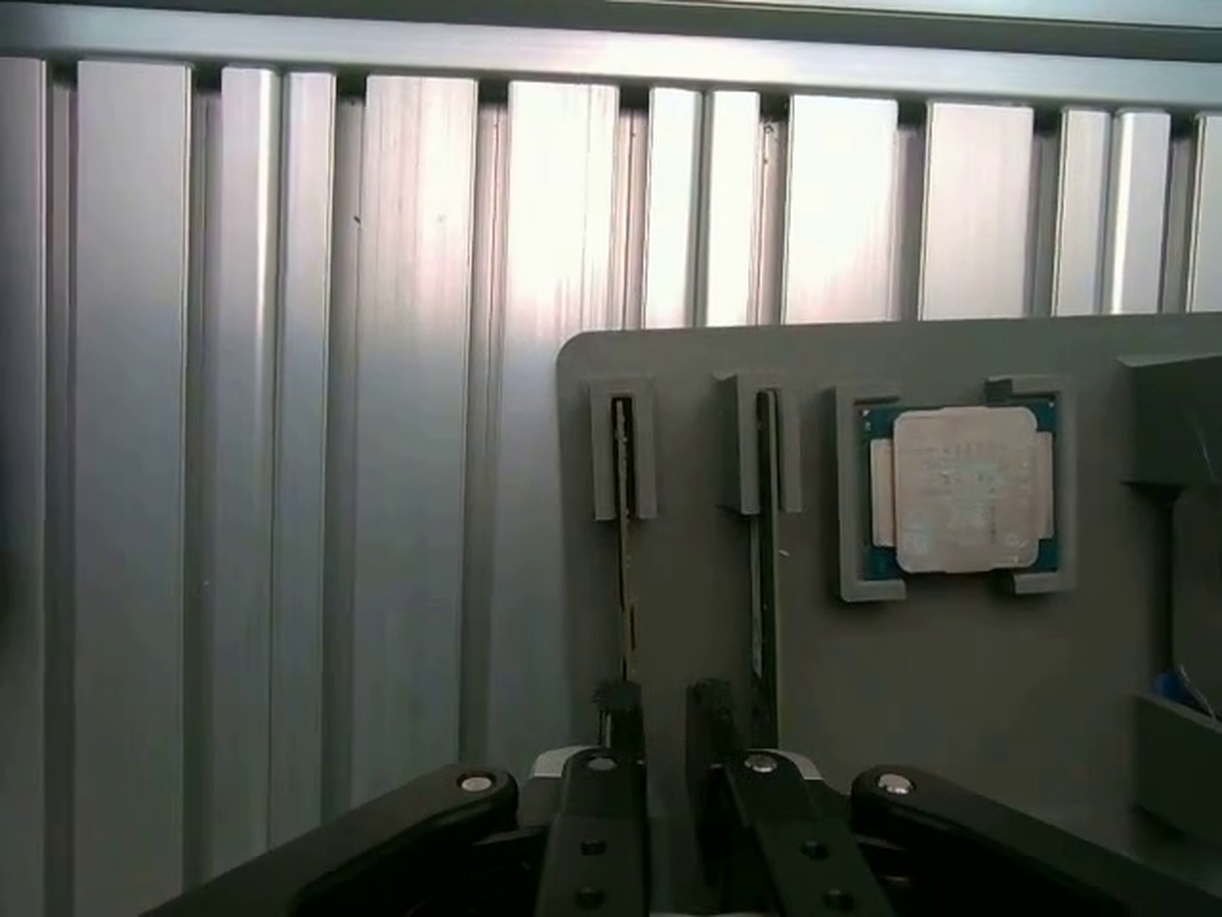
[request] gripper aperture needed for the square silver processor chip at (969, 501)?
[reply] Roughly 4.0 cm.
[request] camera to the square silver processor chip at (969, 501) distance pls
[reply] 19.6 cm, roughly.
